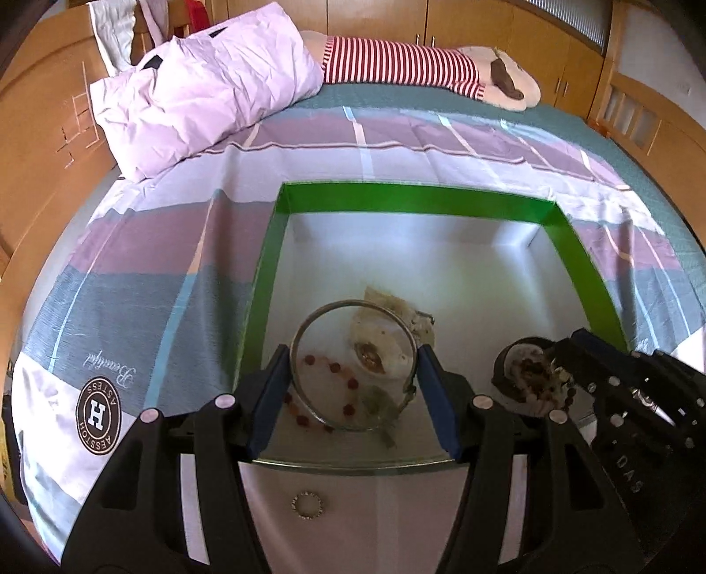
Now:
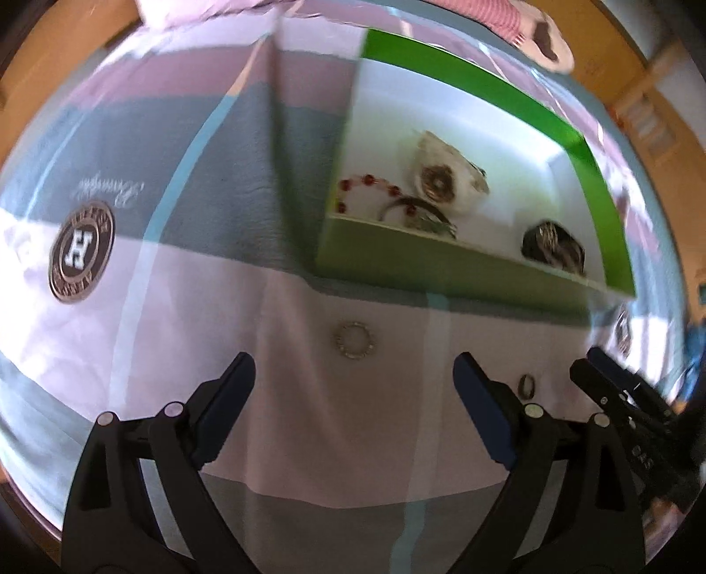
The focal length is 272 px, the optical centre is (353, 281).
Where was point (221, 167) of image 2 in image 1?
[188, 358]
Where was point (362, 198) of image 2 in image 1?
[305, 384]
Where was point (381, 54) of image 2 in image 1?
[307, 206]
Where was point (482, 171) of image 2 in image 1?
[430, 317]
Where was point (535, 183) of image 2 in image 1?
[507, 283]
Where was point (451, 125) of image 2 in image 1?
[403, 253]
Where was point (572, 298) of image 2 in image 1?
hidden
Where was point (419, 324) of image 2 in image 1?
[367, 488]
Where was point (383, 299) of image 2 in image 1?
[330, 471]
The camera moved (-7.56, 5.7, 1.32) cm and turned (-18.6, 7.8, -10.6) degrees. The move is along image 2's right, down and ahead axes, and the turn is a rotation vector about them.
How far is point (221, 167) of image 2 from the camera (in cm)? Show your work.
In image 1: (188, 358)
Lens distortion: too large to triangulate
Depth by eye ≈ 16.8 cm
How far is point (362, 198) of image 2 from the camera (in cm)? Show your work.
In image 1: (305, 384)
Lens distortion: small
Without the rotation = (305, 384) rotated by (18.6, -7.8, 10.6) degrees = (260, 280)
Disparity in x = 260 - 362 = -102 px
Pixels from centre = 260 - 353 = -93 px
Depth = (focal length × move right - pixels from centre × move ahead) / disparity = (272 × (-7.56) - (-93) × 1.32) / (-102) = (-2056.32 - (-122.76)) / (-102) = -1933.56 / (-102) = 19.0 cm
